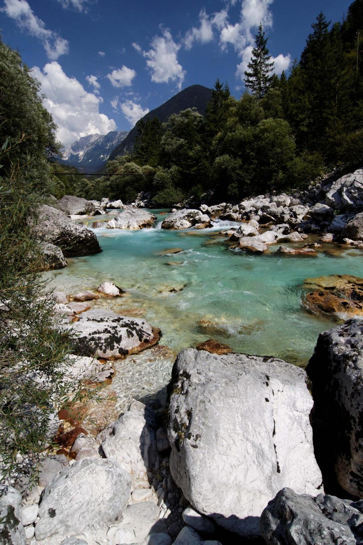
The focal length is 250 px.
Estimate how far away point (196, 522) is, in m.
2.287
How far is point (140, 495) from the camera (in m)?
2.779
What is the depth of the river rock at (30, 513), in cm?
236.7
